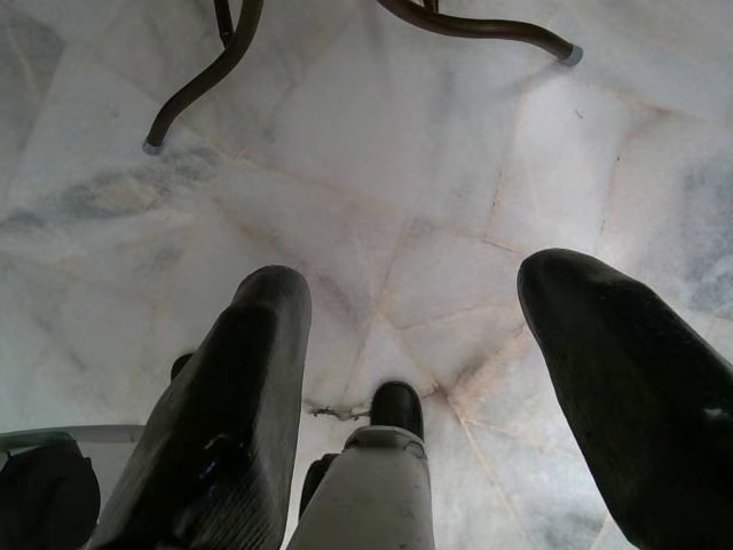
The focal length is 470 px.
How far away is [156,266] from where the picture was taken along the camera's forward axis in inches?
27.10

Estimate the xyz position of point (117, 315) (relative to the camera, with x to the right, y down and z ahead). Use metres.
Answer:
(-0.374, 0.067, 0.689)

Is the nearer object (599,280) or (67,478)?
(599,280)

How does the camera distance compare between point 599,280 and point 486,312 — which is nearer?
point 599,280

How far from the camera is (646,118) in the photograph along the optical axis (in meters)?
0.628

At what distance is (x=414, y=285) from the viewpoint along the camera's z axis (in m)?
0.642

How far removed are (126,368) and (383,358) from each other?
1.249 feet

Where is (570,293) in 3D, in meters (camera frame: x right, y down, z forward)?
(0.036, 0.004, 0.082)

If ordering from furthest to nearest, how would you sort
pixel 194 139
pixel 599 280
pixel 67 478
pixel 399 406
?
pixel 194 139, pixel 399 406, pixel 67 478, pixel 599 280

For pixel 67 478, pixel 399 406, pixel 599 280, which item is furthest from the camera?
pixel 399 406

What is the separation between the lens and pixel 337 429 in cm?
63.9

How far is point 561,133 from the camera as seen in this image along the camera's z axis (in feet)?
2.095

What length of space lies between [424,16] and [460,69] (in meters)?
0.163

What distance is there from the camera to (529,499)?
0.602 metres

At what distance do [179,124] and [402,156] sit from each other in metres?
0.346

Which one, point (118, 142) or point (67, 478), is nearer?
point (67, 478)

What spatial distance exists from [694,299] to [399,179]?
0.424 m

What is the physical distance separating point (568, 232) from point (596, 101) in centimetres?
18.6

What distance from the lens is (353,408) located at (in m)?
0.639

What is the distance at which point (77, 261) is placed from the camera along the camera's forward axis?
70.6cm

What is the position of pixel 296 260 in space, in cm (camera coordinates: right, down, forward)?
(-10.2, -1.4, 66.3)

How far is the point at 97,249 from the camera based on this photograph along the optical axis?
70.3 centimetres

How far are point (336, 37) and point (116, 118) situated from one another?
36.5cm
